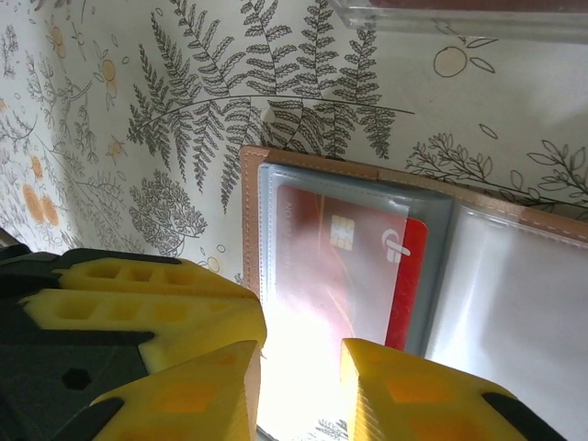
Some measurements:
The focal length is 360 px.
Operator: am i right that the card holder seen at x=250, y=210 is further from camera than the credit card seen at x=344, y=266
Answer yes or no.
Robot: yes
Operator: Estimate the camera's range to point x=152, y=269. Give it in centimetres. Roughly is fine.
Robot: 12
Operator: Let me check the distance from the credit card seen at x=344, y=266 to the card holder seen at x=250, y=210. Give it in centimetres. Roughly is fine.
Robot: 5
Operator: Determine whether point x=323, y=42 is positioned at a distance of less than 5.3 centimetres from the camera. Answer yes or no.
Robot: no
